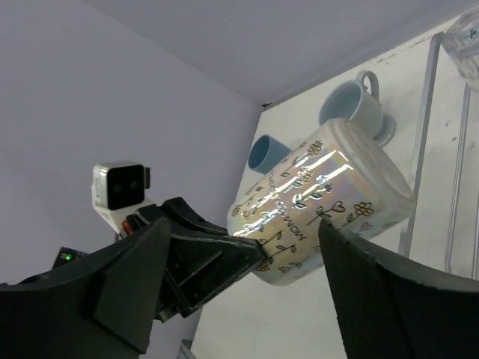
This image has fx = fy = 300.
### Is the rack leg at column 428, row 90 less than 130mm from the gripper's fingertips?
Nope.

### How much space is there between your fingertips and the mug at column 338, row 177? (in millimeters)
67mm.

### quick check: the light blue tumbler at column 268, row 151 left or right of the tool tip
Right.

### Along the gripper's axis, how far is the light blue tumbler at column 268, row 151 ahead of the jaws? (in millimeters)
325mm.

